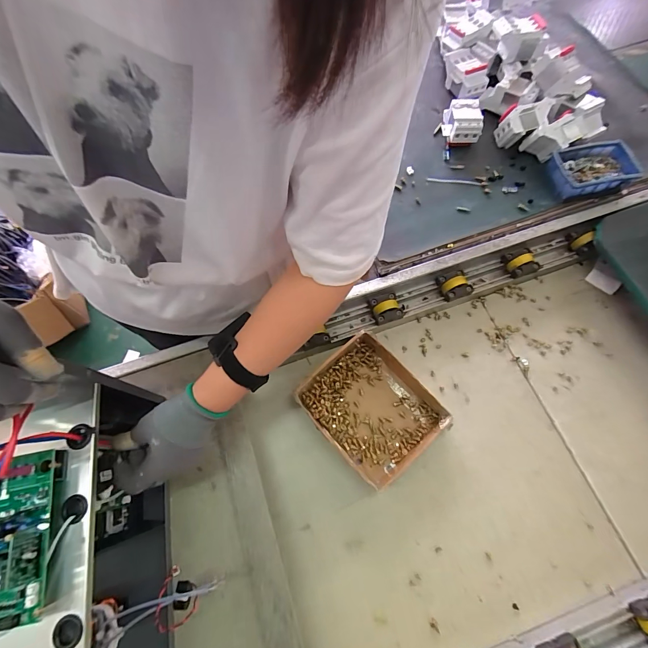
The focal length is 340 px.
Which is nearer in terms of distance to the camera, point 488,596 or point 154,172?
point 154,172

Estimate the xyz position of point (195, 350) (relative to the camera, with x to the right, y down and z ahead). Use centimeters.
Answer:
(-22.6, 4.6, 59.2)

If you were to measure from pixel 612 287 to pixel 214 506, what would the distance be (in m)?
0.83

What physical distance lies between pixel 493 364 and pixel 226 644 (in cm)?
60.2

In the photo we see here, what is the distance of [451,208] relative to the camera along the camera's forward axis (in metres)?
0.69

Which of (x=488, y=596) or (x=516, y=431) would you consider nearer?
(x=488, y=596)

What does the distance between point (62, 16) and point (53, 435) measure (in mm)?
363

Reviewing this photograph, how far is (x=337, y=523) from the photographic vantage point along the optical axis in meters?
0.56

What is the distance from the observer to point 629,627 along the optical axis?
0.47 metres

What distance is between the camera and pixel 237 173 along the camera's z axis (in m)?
0.25

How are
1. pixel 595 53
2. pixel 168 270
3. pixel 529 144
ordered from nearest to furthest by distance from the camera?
pixel 168 270 → pixel 529 144 → pixel 595 53

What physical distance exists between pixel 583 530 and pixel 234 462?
57.0 cm

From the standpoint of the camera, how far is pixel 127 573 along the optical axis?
0.47 meters

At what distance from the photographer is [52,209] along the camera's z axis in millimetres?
267

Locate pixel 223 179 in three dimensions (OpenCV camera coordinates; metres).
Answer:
(-0.074, -0.106, 0.250)

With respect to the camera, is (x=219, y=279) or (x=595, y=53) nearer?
(x=219, y=279)

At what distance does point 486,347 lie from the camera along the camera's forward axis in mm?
657

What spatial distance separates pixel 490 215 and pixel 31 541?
2.677 feet

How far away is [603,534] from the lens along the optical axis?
541 millimetres

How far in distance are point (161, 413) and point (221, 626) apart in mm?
311

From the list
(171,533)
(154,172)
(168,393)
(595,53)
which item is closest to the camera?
(154,172)

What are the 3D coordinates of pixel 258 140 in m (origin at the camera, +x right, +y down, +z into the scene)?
(-0.045, -0.125, 0.232)

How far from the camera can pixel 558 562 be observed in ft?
1.74
